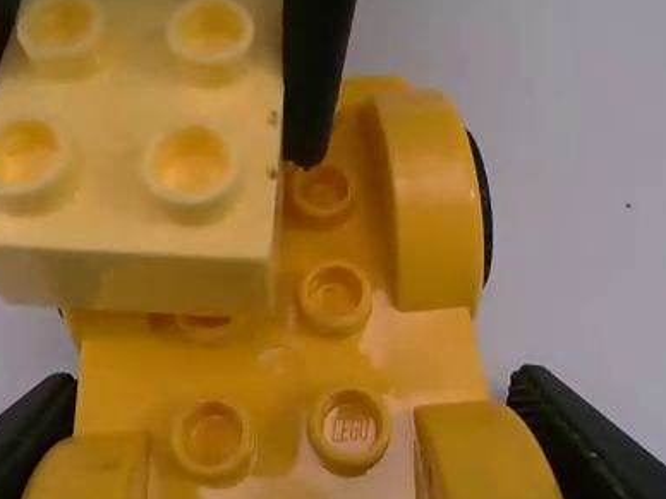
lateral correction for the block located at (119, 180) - left
